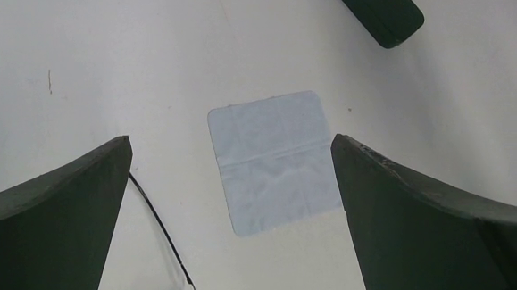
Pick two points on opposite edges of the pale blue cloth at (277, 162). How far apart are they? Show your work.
Actual size ≈ 13.4 cm
Edge pixels: (262, 100), (291, 221)
Size in pixels = √((291 − 262)² + (221 − 100)²) = 124 px
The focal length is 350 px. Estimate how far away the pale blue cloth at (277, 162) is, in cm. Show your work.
Depth = focal length × actual size / size in pixels = 350 × 13.4 / 124 = 37.8 cm
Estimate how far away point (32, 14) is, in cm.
36.1
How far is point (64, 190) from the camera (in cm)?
9.1
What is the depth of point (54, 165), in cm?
32.6
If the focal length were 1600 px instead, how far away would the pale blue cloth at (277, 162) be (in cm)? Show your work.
Depth = focal length × actual size / size in pixels = 1600 × 13.4 / 124 = 172.9 cm
